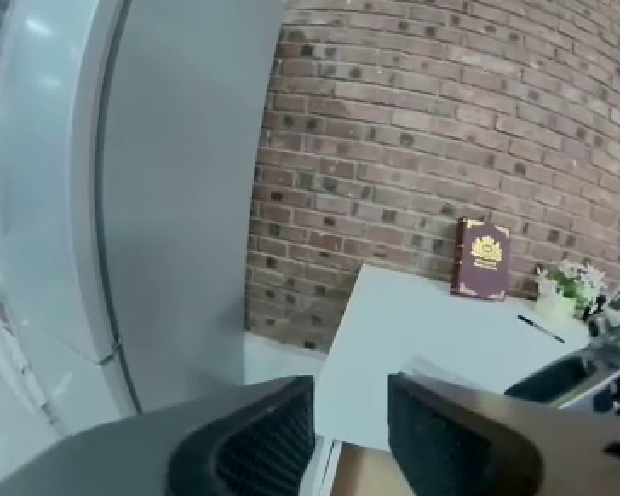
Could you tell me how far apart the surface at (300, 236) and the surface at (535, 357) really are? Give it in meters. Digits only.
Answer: 0.719
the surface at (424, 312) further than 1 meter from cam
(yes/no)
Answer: no
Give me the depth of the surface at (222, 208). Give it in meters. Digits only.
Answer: 0.643
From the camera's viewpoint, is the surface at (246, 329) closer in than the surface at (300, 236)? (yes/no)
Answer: no
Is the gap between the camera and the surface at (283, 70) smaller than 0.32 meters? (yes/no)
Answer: no
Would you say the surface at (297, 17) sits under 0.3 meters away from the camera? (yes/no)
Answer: no
